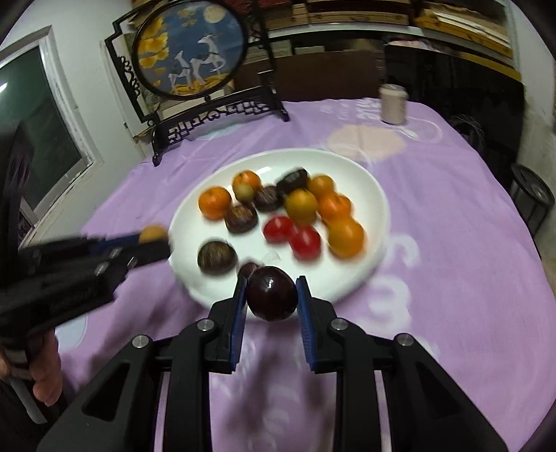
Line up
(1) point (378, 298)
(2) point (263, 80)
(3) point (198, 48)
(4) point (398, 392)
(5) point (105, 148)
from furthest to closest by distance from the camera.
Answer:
1. (5) point (105, 148)
2. (2) point (263, 80)
3. (3) point (198, 48)
4. (1) point (378, 298)
5. (4) point (398, 392)

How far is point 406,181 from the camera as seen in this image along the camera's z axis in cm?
27.1

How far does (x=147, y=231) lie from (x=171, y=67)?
0.509m

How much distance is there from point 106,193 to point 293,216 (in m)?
1.398

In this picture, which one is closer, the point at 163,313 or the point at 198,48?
the point at 163,313

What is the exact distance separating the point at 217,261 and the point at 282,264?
65mm

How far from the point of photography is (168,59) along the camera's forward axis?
1.264ft

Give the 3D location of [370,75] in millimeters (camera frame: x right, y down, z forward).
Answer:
(484, -777, 872)

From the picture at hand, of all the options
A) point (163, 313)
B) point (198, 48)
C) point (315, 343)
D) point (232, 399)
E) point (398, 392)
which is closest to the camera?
point (398, 392)

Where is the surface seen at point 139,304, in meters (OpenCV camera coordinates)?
(-0.167, 0.095, 0.216)

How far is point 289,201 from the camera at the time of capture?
23.8 centimetres

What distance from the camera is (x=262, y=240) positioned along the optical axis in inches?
9.74

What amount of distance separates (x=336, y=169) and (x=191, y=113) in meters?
0.457

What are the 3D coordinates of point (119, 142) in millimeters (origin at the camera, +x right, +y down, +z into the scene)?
(-1041, -559, 1101)

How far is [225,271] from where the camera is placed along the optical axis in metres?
0.215

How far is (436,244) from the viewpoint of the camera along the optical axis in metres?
0.194

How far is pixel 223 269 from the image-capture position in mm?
213

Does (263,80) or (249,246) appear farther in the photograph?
(263,80)

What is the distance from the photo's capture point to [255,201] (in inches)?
10.63

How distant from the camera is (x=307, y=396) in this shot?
0.435 feet

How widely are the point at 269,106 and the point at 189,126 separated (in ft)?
0.778

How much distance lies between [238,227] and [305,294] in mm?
164
